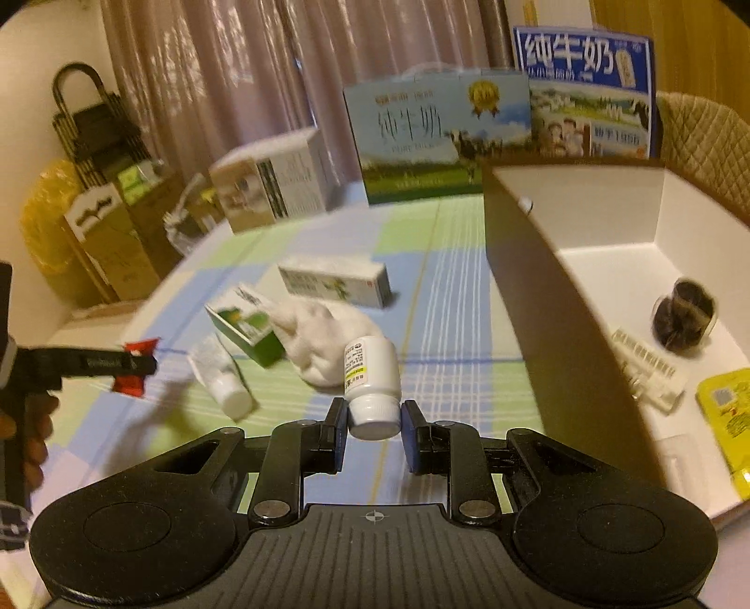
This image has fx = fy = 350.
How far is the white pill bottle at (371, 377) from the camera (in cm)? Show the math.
Physical span ≈ 4.4 cm
Edge pixels: (368, 335), (376, 440)
Span in pixels = √((376 - 368)² + (440 - 335)²) = 105 px
Distance = focal length · physical span / span in pixels = 350 · 4.4 / 105 = 14.7 cm
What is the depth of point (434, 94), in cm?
41.4
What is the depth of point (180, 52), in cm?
106.3
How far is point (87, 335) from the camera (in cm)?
102.6
